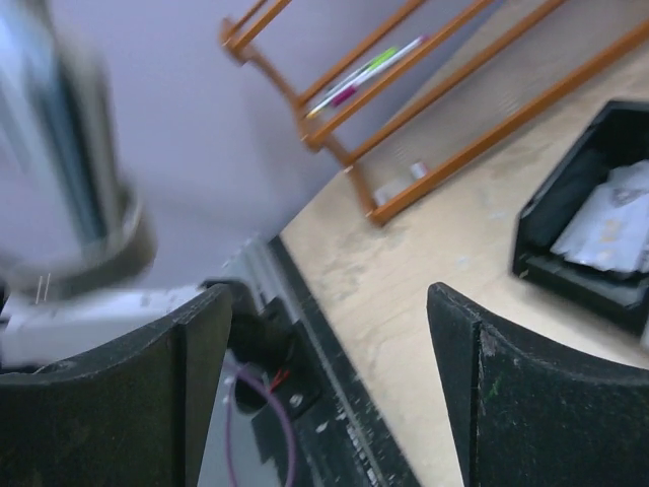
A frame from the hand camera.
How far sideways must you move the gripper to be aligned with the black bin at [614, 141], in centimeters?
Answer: Right 27.2 cm.
